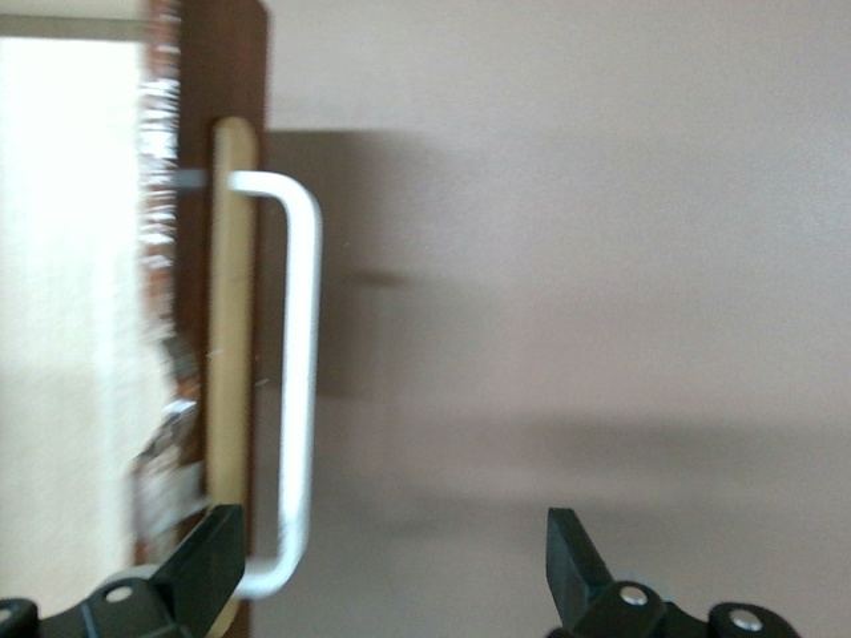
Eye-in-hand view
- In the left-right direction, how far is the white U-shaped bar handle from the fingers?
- 55 mm to the left
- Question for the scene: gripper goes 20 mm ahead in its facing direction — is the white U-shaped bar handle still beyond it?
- yes
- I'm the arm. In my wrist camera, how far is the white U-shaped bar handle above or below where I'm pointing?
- 42 mm down
